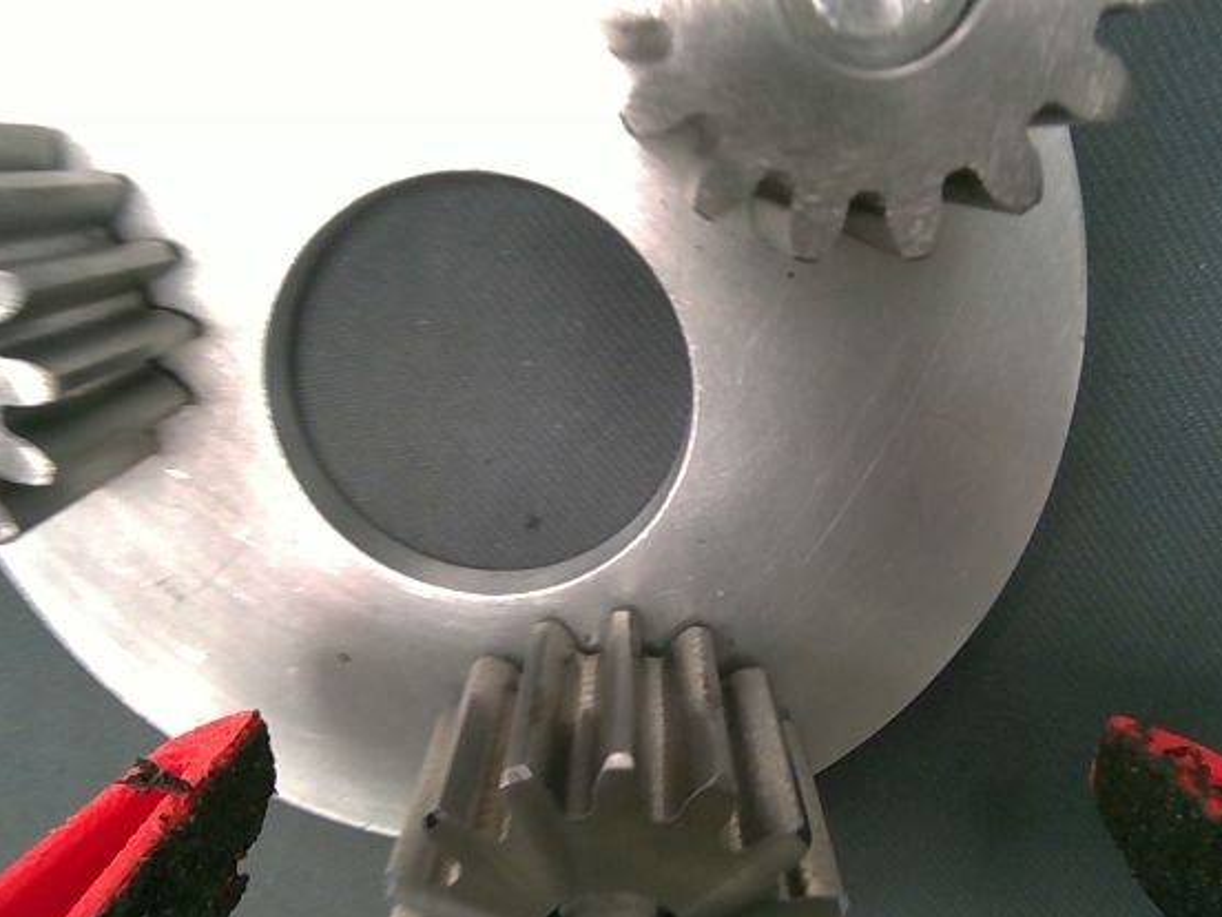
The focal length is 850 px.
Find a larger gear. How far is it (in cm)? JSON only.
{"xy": [618, 856], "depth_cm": 8.5}
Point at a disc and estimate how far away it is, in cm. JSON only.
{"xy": [868, 488], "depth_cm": 10.4}
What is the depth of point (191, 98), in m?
0.087
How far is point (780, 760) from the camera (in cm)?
9.4
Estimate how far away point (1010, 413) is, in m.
0.100
